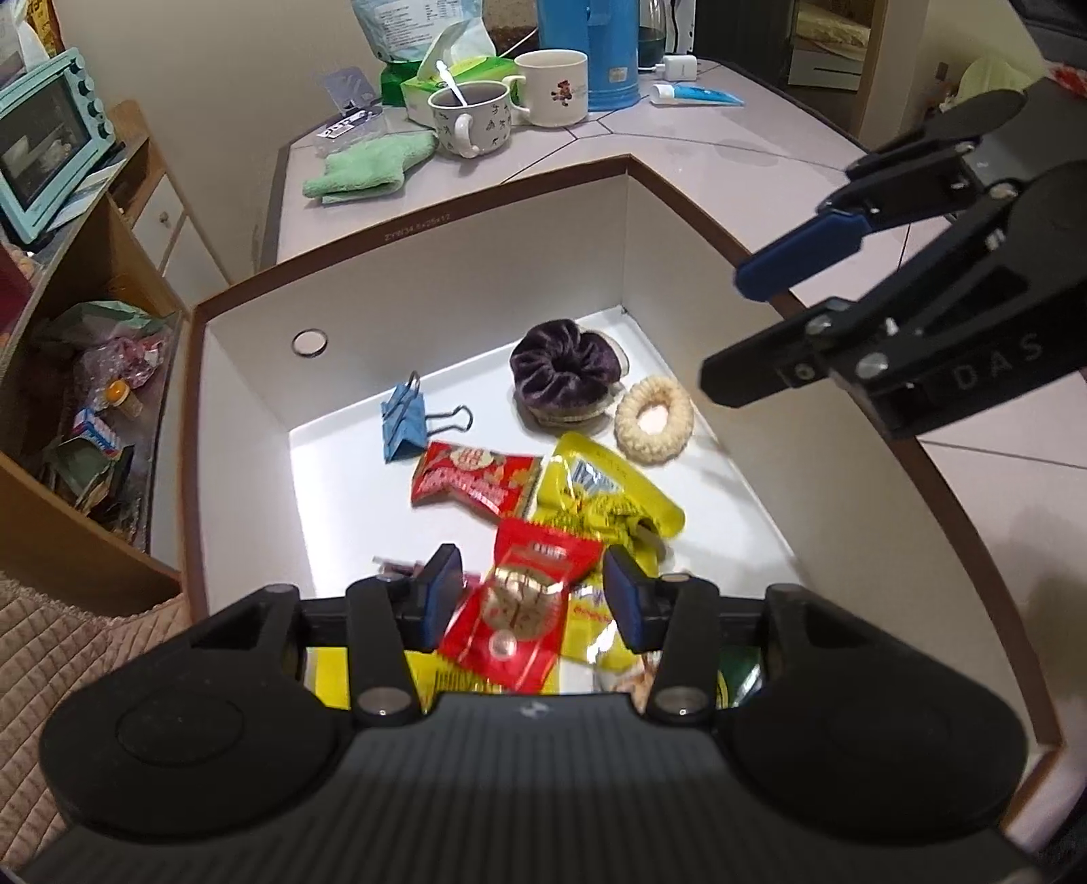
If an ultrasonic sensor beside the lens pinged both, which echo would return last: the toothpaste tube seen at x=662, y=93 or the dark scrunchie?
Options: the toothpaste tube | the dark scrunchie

the toothpaste tube

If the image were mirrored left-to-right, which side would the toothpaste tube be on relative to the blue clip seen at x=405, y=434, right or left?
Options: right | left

left

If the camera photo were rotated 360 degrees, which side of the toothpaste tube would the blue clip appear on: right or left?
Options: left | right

left

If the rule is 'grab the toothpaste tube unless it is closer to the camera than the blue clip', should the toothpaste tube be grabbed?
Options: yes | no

yes

